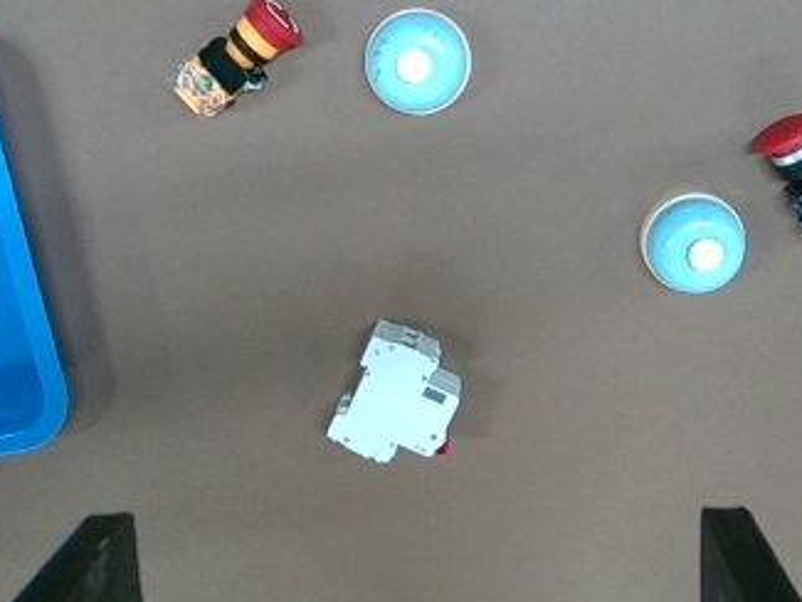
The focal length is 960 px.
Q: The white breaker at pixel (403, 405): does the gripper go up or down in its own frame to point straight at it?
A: down
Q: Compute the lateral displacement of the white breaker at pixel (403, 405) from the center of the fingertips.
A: left: 34 mm
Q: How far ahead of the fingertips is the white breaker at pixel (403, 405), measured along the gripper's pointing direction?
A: 417 mm
